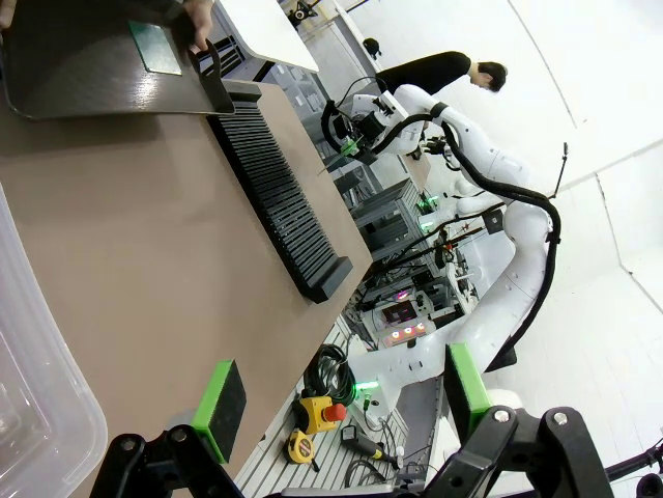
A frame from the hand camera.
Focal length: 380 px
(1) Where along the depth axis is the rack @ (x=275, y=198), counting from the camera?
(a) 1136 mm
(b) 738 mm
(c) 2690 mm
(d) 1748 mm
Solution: b
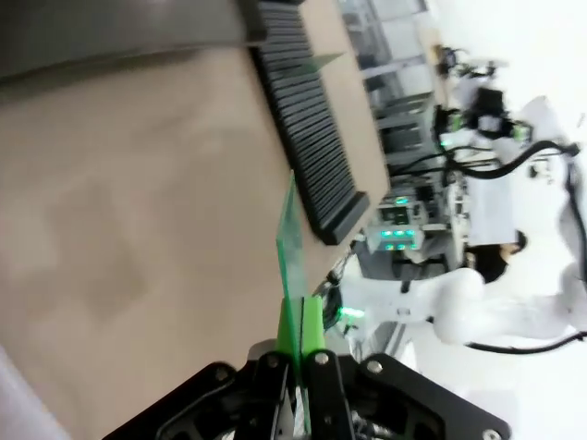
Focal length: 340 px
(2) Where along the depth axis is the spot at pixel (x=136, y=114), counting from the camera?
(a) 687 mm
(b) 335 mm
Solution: b
